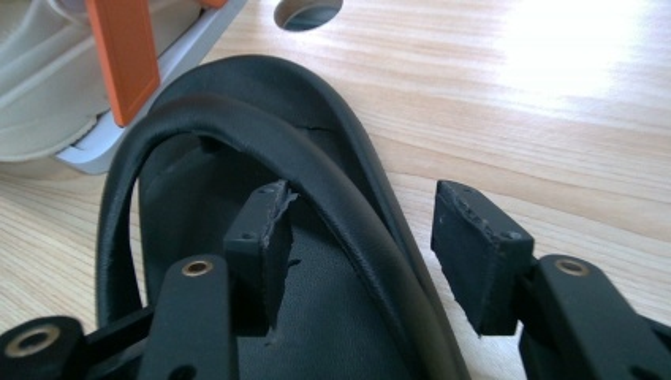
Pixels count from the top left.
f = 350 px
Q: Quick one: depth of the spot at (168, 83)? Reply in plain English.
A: About 22.2cm.
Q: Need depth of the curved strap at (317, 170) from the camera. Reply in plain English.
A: 9.5cm or so.
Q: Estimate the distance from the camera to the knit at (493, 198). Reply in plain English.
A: I can't see the knit here.
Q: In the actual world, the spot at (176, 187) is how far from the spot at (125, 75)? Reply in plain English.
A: My estimate is 7.5cm.
